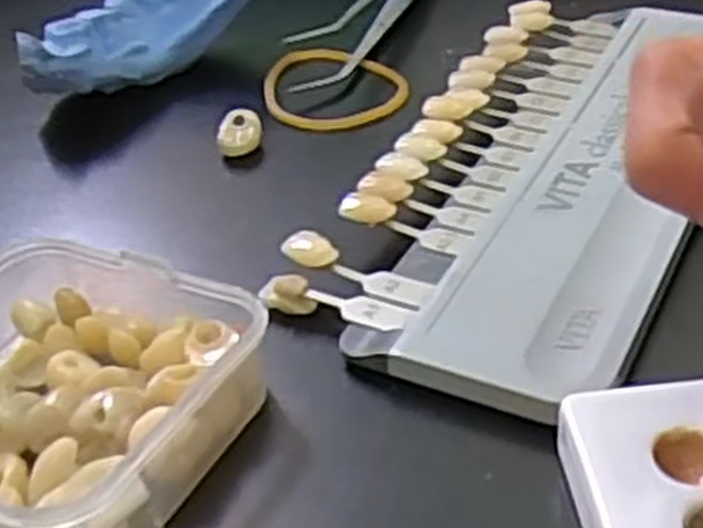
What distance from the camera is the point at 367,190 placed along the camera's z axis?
212mm

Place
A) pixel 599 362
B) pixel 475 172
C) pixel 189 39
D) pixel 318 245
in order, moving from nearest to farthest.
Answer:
pixel 599 362 → pixel 318 245 → pixel 475 172 → pixel 189 39

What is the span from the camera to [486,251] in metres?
0.196

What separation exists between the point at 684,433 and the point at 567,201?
0.228 ft

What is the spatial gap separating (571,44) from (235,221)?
0.328ft

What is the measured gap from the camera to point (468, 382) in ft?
0.559

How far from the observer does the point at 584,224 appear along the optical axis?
0.200m

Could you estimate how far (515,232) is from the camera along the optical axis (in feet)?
0.659

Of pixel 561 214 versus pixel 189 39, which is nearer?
pixel 561 214

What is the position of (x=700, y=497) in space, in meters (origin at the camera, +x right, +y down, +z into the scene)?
(0.048, 0.032, 0.138)

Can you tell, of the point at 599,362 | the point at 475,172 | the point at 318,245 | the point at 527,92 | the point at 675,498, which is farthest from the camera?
the point at 527,92

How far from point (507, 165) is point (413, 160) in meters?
0.022

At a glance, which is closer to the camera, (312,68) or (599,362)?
(599,362)

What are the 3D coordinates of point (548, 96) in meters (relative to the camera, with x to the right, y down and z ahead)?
(0.048, -0.041, 0.245)

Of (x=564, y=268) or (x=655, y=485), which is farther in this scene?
(x=564, y=268)

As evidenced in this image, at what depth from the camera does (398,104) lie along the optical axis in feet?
0.865

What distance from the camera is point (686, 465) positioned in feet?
0.482

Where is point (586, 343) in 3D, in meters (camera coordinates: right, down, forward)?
(0.041, 0.014, 0.174)

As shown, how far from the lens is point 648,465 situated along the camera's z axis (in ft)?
0.471

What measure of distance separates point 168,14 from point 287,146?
0.208 ft

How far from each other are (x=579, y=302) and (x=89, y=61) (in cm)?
14.8

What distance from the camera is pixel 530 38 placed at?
0.265 m

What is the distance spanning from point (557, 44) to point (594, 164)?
6.2 centimetres
